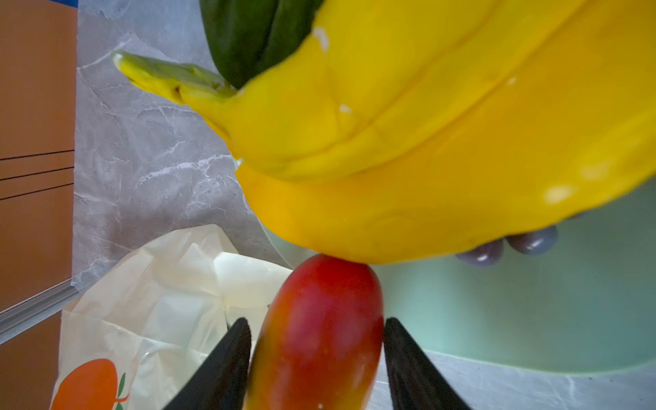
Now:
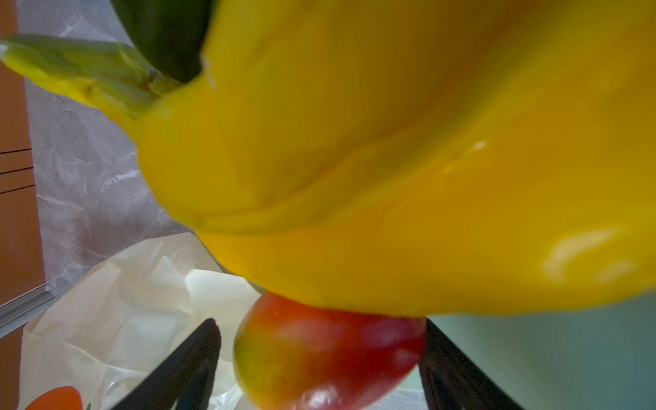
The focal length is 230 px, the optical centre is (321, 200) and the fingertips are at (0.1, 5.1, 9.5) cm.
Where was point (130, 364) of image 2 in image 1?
[163, 337]
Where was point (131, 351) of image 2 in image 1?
[164, 325]
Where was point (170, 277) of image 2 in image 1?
[198, 263]
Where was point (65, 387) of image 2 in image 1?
[100, 360]
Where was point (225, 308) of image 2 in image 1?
[248, 291]
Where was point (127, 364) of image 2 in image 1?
[160, 337]
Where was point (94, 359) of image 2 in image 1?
[129, 333]
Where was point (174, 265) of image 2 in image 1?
[202, 251]
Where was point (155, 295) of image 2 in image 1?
[183, 280]
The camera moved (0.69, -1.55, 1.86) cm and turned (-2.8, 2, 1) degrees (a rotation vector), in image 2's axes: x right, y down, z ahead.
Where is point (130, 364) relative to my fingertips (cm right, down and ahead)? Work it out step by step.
In image 1: (163, 337)
Lens distortion: small
Corrected for the turn = (163, 337) rotated by (2.8, -2, -1) degrees = (158, 328)
Disparity in y = 328 - 364 = -36 px
Pixels from centre = 328 - 200 = 128 px
Depth = (focal length * move down - pixels from centre * move ahead) / disparity = (230 * (-1.55) - 128 * 1.86) / (-36) = (-356.5 - 238.08) / (-36) = -594.58 / (-36) = 16.5 cm
Right of the camera: about -13.7 cm
Down from the camera: about 11.0 cm
Offset = (right, down, depth) - fingertips = (-13.7, 11.0, 16.5) - (0.1, 5.1, 9.5) = (-13.8, 5.9, 7.0) cm
Between the fingers? no
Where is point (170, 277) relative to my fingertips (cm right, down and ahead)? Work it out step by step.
In image 1: (198, 263)
Lens distortion: small
Corrected for the turn = (198, 263) rotated by (2.8, -2, -1) degrees = (190, 254)
Disparity in y = 254 - 277 = -23 px
Pixels from centre = 254 - 200 = 54 px
Depth = (focal length * move down - pixels from centre * move ahead) / disparity = (230 * (-1.55) - 54 * 1.86) / (-23) = (-356.5 - 100.44) / (-23) = -456.94 / (-23) = 19.9 cm
Right of the camera: about -13.1 cm
Down from the camera: about 6.2 cm
Offset = (right, down, depth) - fingertips = (-13.1, 6.2, 19.9) - (0.1, 5.1, 9.5) = (-13.2, 1.1, 10.4) cm
Between the fingers? no
